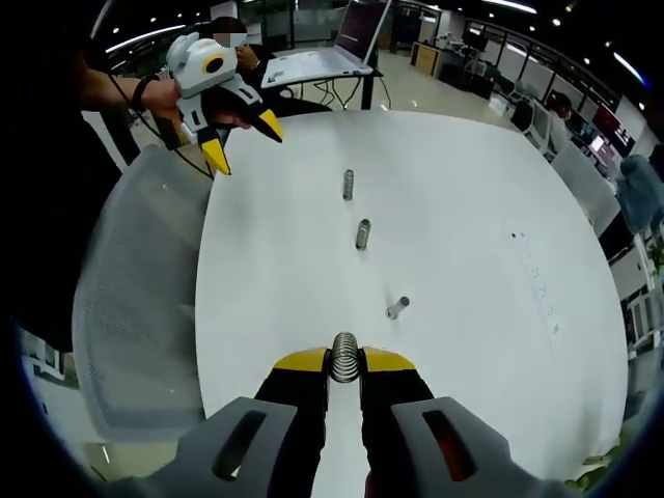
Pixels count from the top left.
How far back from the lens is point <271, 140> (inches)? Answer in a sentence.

I'd estimate 18.0 inches.

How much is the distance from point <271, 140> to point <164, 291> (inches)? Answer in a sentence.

I get 15.7 inches.

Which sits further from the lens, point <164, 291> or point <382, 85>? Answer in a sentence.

Point <382, 85> lies farther out.

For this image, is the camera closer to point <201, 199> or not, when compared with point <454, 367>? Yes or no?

no

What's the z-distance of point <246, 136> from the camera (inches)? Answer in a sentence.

Point <246, 136> sits about 18.6 inches away.

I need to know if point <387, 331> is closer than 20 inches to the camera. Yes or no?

yes

